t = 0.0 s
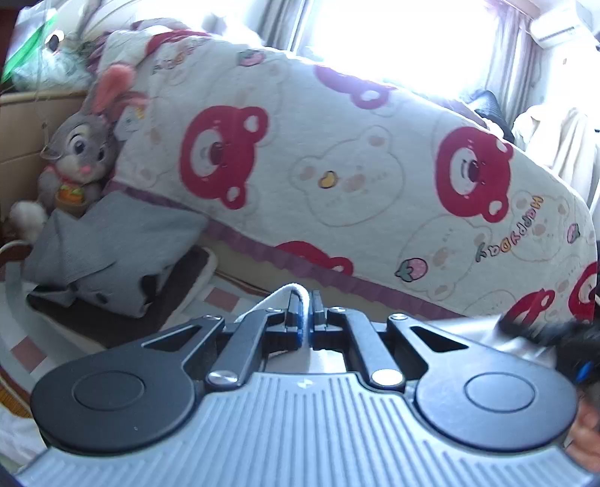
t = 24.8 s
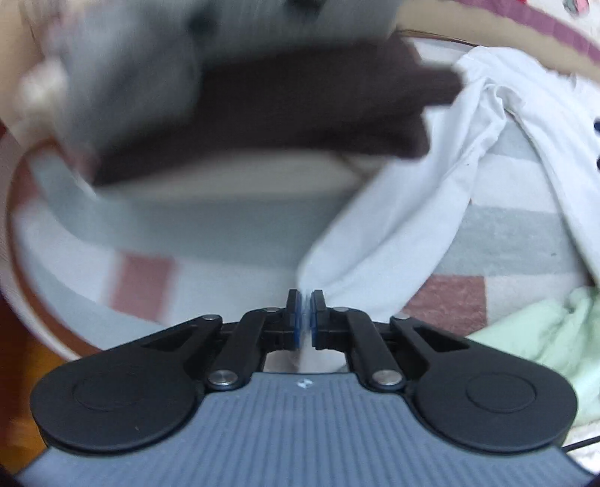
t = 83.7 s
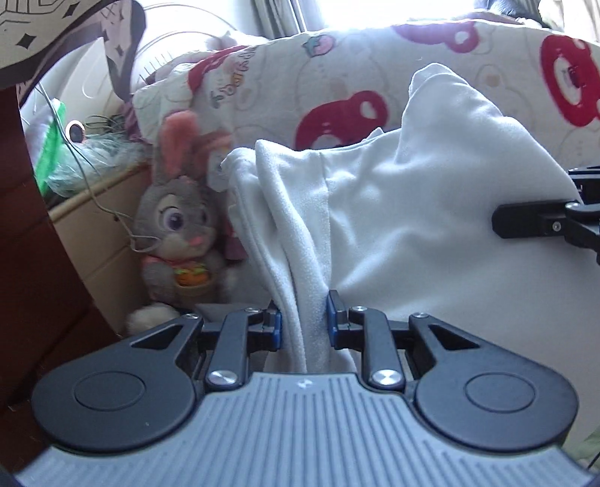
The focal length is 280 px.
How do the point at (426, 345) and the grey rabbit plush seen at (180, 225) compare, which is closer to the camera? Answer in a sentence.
Pretty sure it's the point at (426, 345).
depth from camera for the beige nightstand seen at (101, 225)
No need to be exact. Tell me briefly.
Close to 516 mm.
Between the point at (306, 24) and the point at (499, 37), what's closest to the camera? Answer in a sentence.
It looks like the point at (499, 37) is nearer.
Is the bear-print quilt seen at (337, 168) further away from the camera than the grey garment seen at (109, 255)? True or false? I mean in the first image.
True.
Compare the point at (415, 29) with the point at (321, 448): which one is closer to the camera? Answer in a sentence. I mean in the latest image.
Pretty sure it's the point at (321, 448).
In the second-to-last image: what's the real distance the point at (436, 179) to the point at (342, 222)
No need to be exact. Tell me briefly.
Around 103 mm.
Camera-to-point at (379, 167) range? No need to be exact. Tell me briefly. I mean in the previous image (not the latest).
236 mm from the camera.
